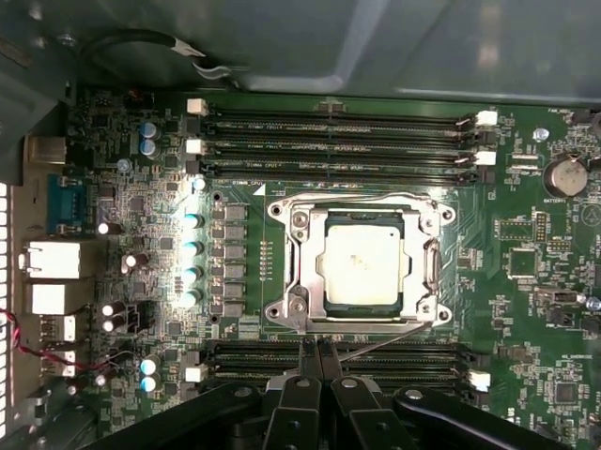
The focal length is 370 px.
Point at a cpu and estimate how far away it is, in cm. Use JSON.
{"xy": [363, 265], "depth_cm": 20.0}
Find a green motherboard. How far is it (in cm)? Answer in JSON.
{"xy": [535, 310], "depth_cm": 21.2}
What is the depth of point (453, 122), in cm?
20.4
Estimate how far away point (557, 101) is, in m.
0.205
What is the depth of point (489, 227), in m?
0.210
